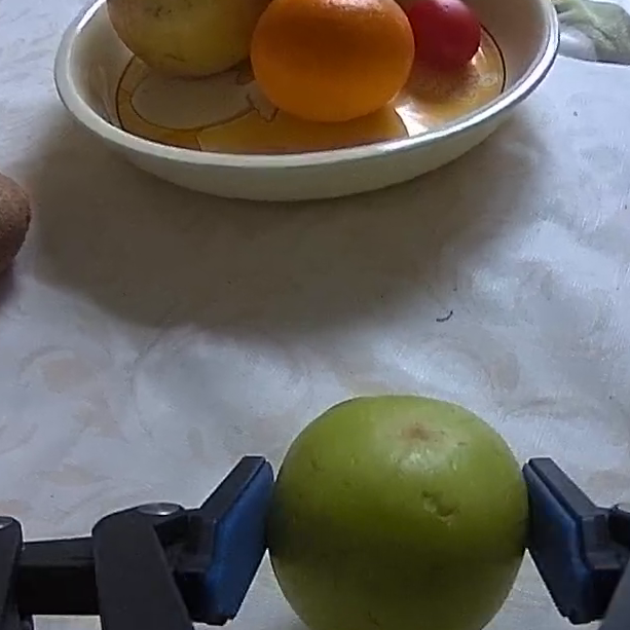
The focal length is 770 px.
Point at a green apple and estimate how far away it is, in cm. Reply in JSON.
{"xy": [398, 539], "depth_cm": 11.1}
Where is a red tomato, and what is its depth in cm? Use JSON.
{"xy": [444, 30], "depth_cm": 28.9}
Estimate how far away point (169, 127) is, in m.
0.280
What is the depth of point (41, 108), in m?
0.302
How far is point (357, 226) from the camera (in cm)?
25.0
